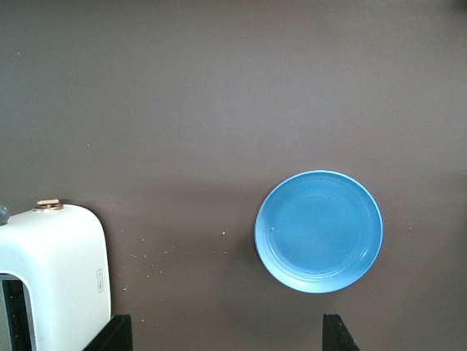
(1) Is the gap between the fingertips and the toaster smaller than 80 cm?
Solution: Yes
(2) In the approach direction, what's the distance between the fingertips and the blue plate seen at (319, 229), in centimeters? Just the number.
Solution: 35.7
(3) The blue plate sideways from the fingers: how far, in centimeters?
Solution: right: 12.3
